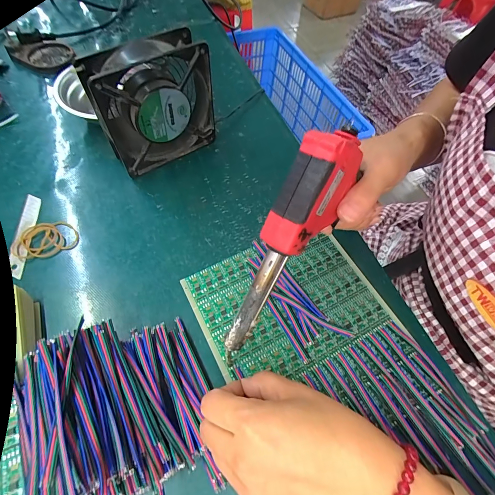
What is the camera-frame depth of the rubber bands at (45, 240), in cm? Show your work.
Opposite edges: (12, 244), (79, 239)
Physical size across the view ≈ 6.9 cm
Size in the image = √((79 - 12)² + (244 - 239)²) = 67 px
Focal length ≈ 300 px
Distance from the camera = focal length × physical size / size in the image = 300 × 6.9 / 67 = 30.9 cm
